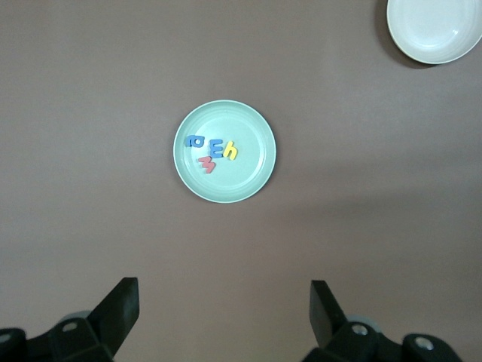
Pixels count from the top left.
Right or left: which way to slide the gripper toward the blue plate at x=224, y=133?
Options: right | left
left
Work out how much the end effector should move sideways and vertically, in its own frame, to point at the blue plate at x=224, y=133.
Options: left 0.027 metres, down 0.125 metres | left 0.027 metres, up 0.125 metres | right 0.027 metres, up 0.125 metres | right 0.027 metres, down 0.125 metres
left 0.027 metres, up 0.125 metres
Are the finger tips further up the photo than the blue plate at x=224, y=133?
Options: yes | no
no
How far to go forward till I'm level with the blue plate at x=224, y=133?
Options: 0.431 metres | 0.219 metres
0.431 metres
